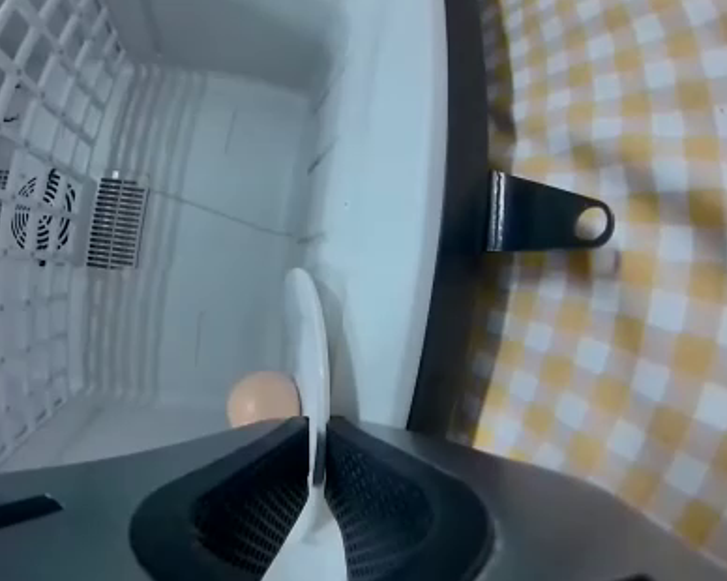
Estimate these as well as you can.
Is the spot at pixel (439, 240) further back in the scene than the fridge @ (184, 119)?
no
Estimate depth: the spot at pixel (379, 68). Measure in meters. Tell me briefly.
From where the picture was taken, the spot at pixel (379, 68) is about 0.126m away.
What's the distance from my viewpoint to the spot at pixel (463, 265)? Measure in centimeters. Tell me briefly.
The depth of the spot at pixel (463, 265) is 9.7cm.
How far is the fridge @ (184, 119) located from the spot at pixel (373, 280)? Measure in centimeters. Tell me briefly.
Taking depth into account, the fridge @ (184, 119) and the spot at pixel (373, 280) are 26.5cm apart.
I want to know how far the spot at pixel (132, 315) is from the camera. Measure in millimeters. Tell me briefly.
From the lens, the spot at pixel (132, 315) is about 218mm away.
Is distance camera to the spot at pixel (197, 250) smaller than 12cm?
no
